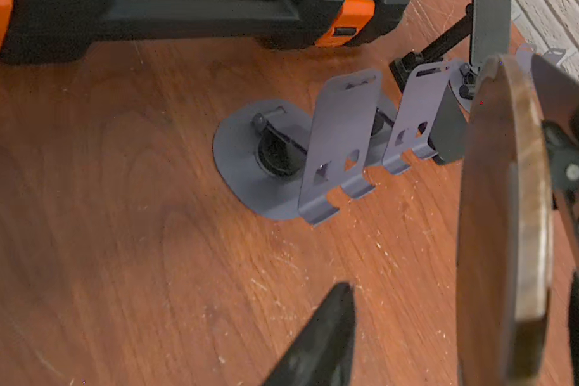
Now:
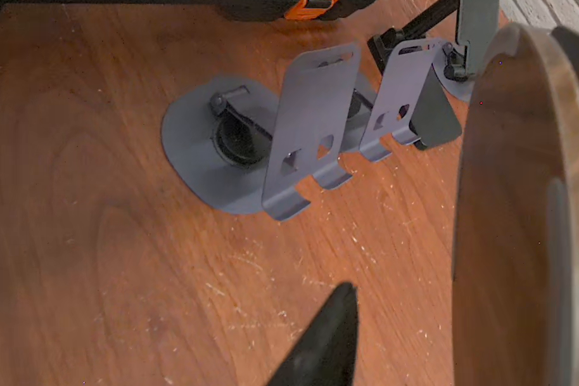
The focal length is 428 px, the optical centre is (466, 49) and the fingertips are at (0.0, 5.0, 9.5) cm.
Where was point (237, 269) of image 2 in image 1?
[276, 268]
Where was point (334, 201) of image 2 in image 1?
[360, 210]
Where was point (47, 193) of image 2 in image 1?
[124, 198]
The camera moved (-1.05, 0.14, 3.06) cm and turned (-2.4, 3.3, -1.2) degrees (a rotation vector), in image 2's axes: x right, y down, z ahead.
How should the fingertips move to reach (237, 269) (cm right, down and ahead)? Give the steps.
Same point in image 1: (276, 268)
Lens distortion: small, but non-square pixels can throw off triangulation
Depth ≈ 22.7 cm
Right of the camera ≈ -12.1 cm
Down from the camera ≈ 10.9 cm
Offset = (right, down, depth) - fingertips = (-12.1, 10.9, 22.7) - (0.0, 5.0, 9.5) = (-12.1, 5.9, 13.2) cm
Between the fingers? no
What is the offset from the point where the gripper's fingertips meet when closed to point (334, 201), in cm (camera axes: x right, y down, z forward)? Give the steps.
Same point in image 1: (360, 210)
Lens distortion: small, but non-square pixels can throw off triangulation
Depth ≈ 28.9 cm
Right of the camera ≈ -8.9 cm
Down from the camera ≈ 9.6 cm
Offset = (right, down, depth) - fingertips = (-8.9, 9.6, 28.9) - (0.0, 5.0, 9.5) = (-8.9, 4.6, 19.4) cm
Between the fingers? no
